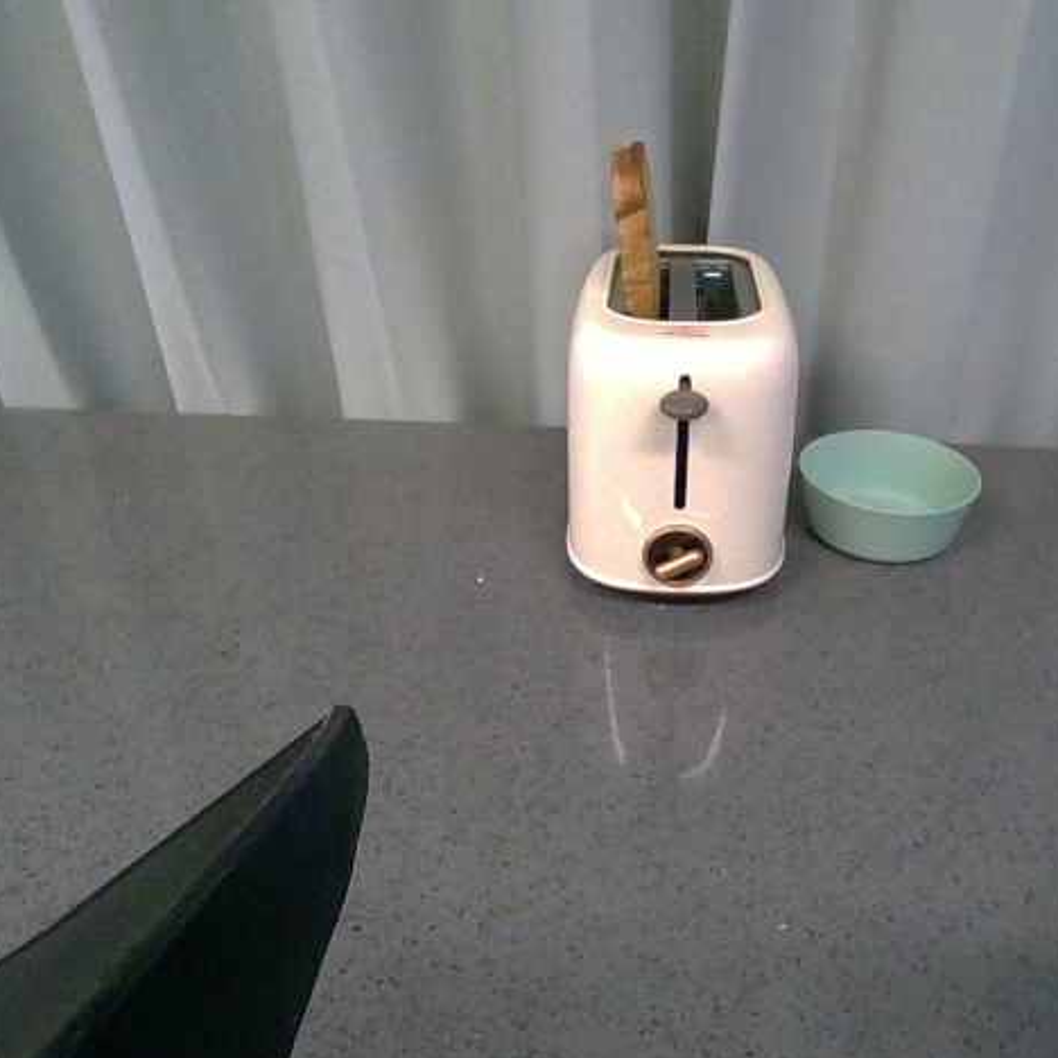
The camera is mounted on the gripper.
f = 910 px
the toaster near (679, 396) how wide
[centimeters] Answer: 12.2
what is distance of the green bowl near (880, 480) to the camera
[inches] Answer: 26.3
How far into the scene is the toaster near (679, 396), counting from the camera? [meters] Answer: 0.445
